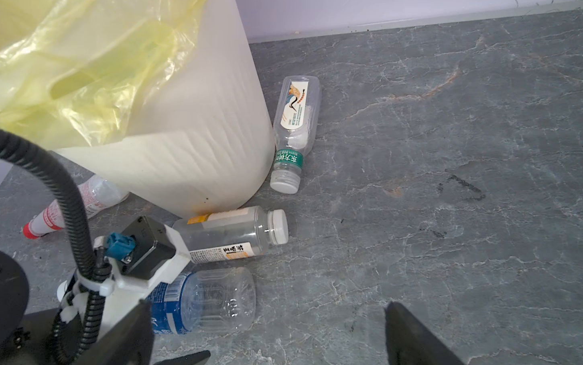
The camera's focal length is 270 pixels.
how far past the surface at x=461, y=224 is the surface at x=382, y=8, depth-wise ~6.4 inches.
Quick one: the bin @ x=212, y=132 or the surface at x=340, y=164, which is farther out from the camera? The surface at x=340, y=164.
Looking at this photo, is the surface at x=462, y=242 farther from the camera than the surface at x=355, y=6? Nope.
